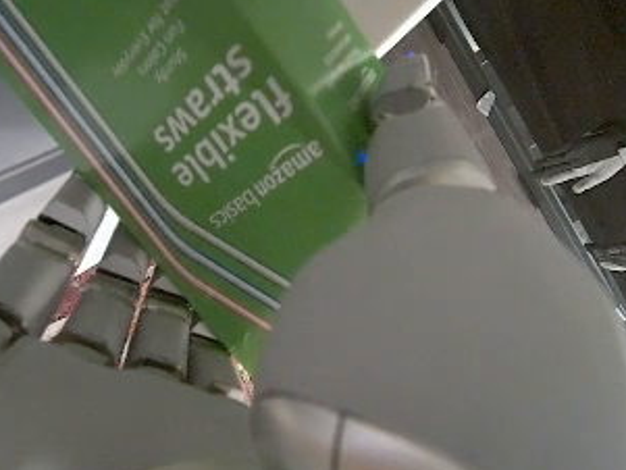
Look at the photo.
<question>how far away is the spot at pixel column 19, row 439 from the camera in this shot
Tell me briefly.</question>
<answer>Measured from the camera, the spot at pixel column 19, row 439 is 54 millimeters away.</answer>
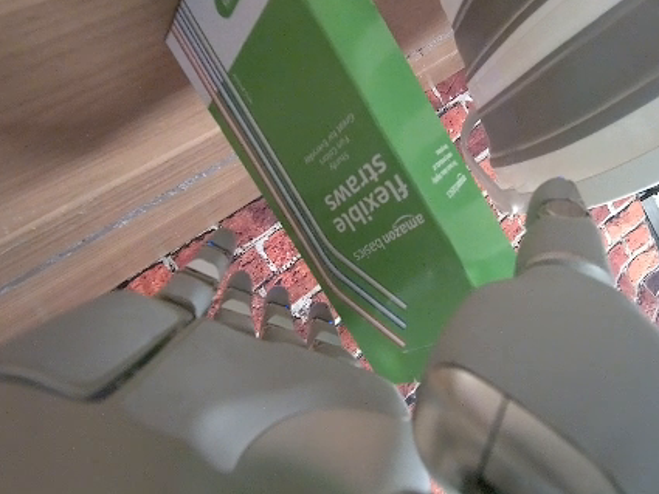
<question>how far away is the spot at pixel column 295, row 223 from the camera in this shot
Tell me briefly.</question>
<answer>Measured from the camera, the spot at pixel column 295, row 223 is 175 millimeters away.</answer>
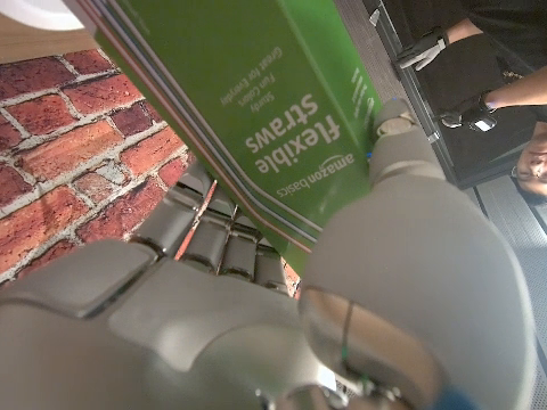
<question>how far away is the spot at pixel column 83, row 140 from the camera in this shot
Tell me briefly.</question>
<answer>Measured from the camera, the spot at pixel column 83, row 140 is 485 millimeters away.</answer>
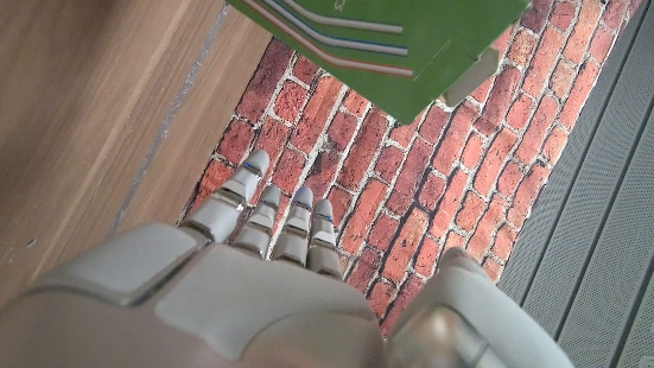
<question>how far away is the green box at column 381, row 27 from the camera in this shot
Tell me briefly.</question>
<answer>Measured from the camera, the green box at column 381, row 27 is 128 millimeters away.</answer>
